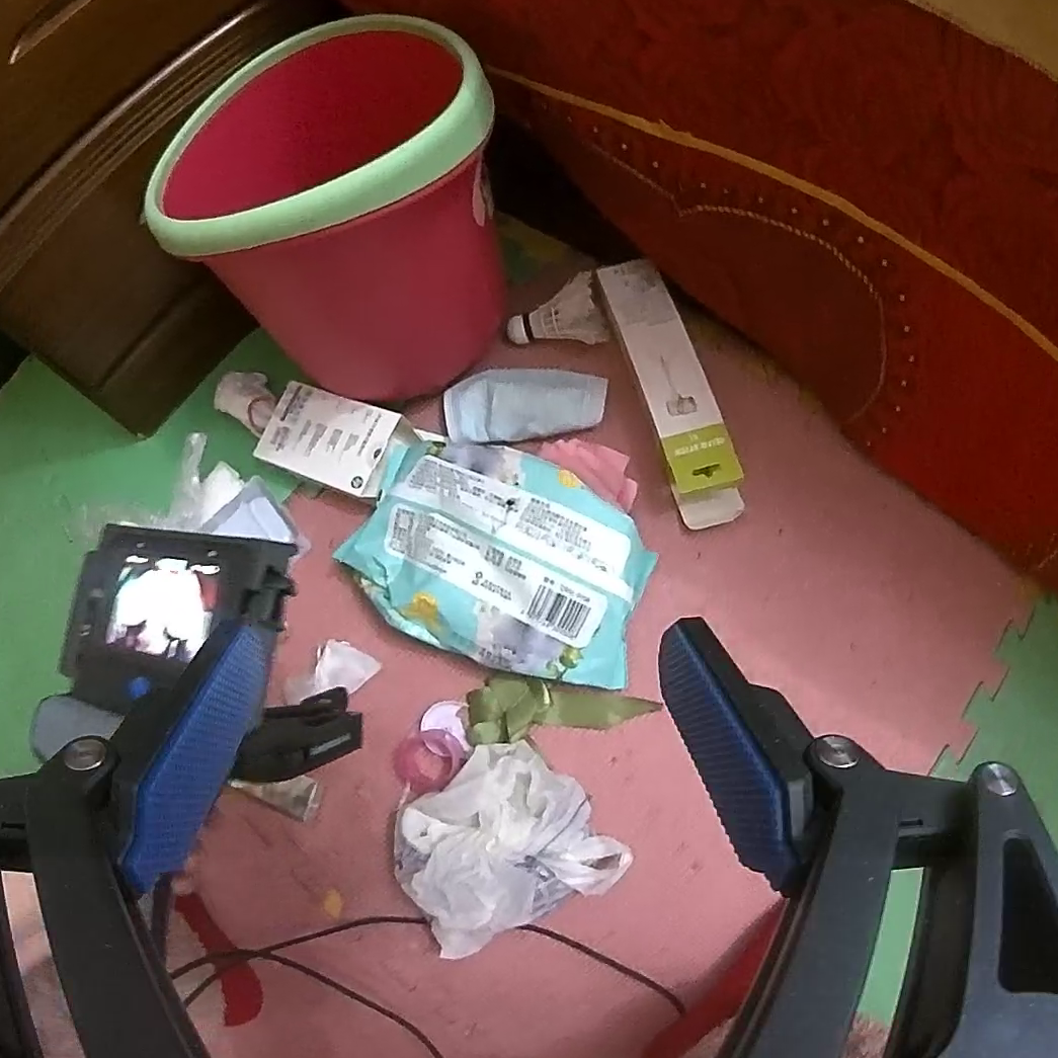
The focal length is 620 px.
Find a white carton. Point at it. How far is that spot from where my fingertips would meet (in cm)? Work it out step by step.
Where the fingertips would meet: at (464, 627), depth: about 12.9 cm
White carton: at (331, 439), depth: about 49.9 cm
Forward = object depth - fingertip depth = 49.9 - 12.9 = 37.0 cm
Right of the fingertips: about -10.5 cm
Down from the fingertips: about -5.0 cm
Distance = sqrt(forward^2 + right^2 + down^2) = sqrt(37.0^2 + (-10.5)^2 + (-5.0)^2) = 38.8 cm
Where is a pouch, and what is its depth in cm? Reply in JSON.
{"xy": [346, 667], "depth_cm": 43.2}
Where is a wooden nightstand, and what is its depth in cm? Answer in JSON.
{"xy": [58, 115], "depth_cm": 34.3}
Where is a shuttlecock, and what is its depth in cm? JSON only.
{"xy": [554, 323], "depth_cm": 49.9}
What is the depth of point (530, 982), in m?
0.319
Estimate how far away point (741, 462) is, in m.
0.444
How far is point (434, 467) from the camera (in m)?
0.444
